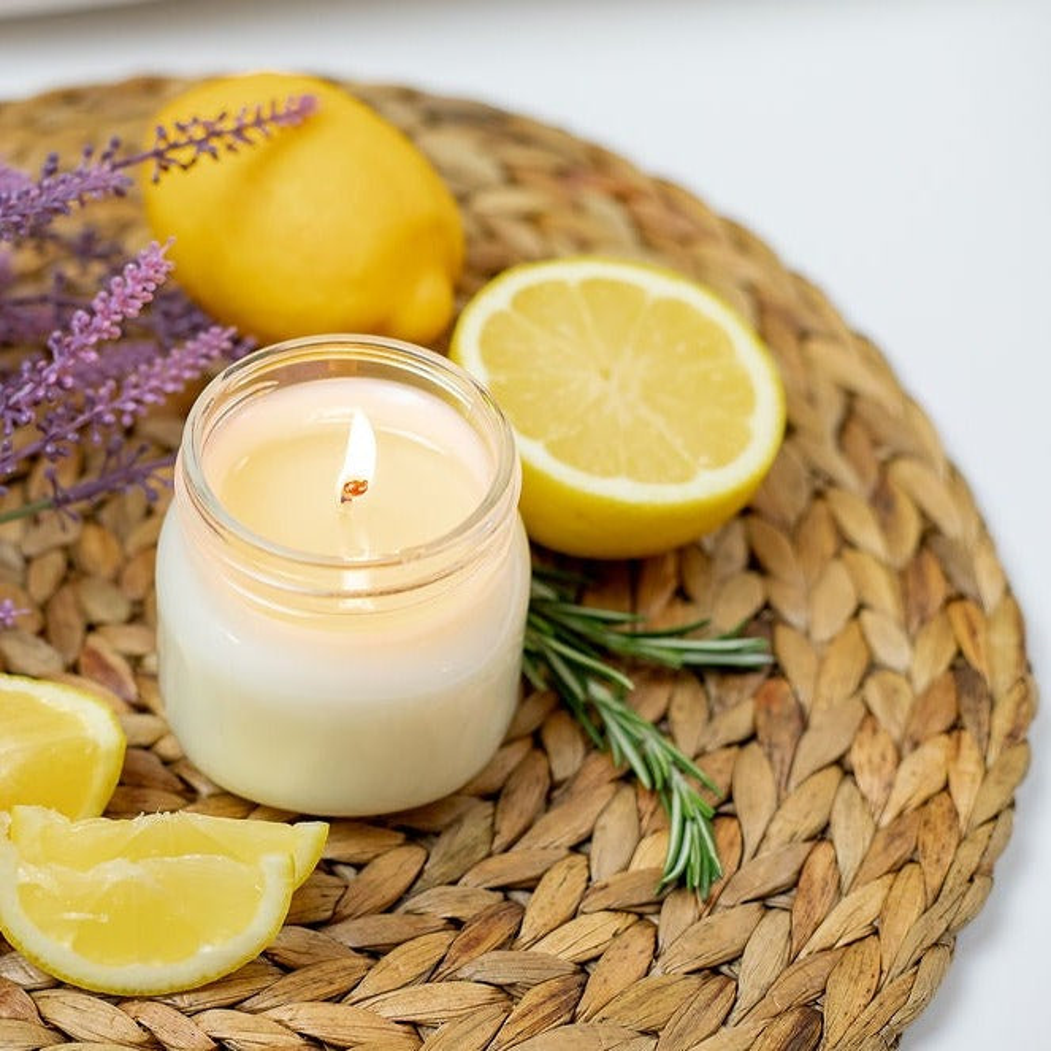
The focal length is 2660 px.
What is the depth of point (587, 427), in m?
0.55
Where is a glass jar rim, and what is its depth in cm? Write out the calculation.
Position in the image: (395, 362)
Endpoints: (183, 435), (515, 460)
Size in pixels = √((515 − 183)² + (460 − 435)²) = 333 px
Actual size ≈ 6.3 cm
Depth = focal length × actual size ÷ size in pixels = 2660 × 6.3 ÷ 333 = 50.3 cm
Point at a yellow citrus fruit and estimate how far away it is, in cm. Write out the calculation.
Position in the image: (623, 403)
Endpoints: (490, 282), (737, 508)
Size in pixels = √((737 − 490)² + (508 − 282)²) = 335 px
Actual size ≈ 7.0 cm
Depth = focal length × actual size ÷ size in pixels = 2660 × 7.0 ÷ 335 = 55.6 cm
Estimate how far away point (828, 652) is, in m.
0.56
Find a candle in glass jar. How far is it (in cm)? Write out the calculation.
Position in the image: (343, 580)
Endpoints: (333, 814), (352, 343)
Size in pixels = √((352 − 333)² + (814 − 343)²) = 471 px
Actual size ≈ 8.9 cm
Depth = focal length × actual size ÷ size in pixels = 2660 × 8.9 ÷ 471 = 50.3 cm
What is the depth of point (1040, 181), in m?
0.69
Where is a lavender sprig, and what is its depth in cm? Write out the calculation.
Position in the image: (219, 133)
Endpoints: (121, 165), (316, 103)
Size in pixels = √((316 − 121)² + (165 − 103)²) = 205 px
Actual size ≈ 4.3 cm
Depth = focal length × actual size ÷ size in pixels = 2660 × 4.3 ÷ 205 = 55.8 cm
